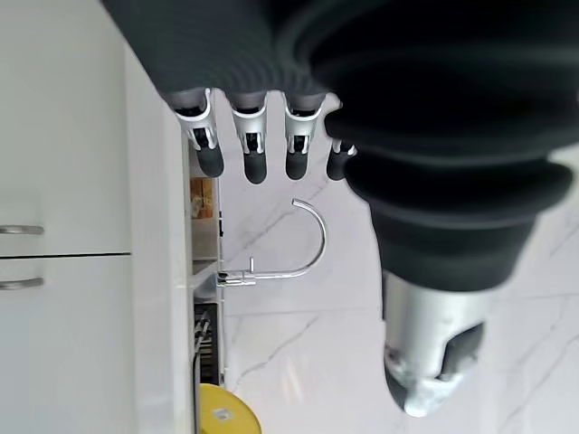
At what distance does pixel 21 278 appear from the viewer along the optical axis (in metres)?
0.357

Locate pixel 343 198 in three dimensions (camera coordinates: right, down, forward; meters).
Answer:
(0.160, -0.119, 0.958)

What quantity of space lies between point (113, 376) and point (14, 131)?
1.086 feet

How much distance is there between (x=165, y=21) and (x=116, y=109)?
0.375 metres

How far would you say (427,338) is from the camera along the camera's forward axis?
7.6cm

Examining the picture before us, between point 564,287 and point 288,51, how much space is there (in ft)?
4.557

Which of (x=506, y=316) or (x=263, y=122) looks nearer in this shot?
(x=263, y=122)

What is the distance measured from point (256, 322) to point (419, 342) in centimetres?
89.7

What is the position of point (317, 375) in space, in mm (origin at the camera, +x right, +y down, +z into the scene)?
(70, 469, 944)

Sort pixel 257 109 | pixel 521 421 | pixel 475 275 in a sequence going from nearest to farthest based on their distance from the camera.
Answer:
pixel 475 275 < pixel 257 109 < pixel 521 421

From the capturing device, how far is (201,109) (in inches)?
4.62

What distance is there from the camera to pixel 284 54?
62mm

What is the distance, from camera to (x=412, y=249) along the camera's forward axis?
0.207 feet

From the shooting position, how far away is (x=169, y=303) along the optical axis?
1.138 ft

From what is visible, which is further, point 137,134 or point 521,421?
point 521,421

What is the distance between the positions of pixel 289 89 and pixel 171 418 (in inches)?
15.85

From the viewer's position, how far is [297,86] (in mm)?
76

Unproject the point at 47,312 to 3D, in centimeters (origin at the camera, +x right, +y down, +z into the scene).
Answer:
(-31.2, 9.9, 35.9)

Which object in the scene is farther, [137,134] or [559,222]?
[559,222]

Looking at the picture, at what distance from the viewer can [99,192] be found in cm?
35.8

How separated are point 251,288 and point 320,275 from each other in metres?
0.233

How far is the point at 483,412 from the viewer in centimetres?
101.9

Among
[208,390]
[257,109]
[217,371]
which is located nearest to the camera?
[257,109]
